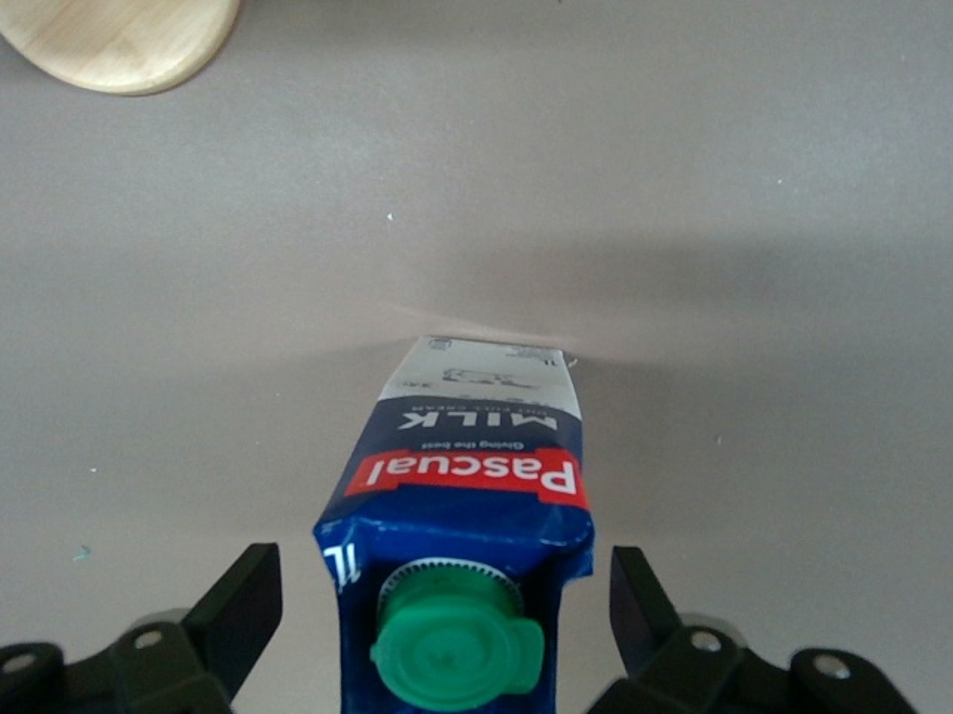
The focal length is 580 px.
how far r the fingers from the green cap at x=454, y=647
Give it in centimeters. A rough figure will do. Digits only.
5
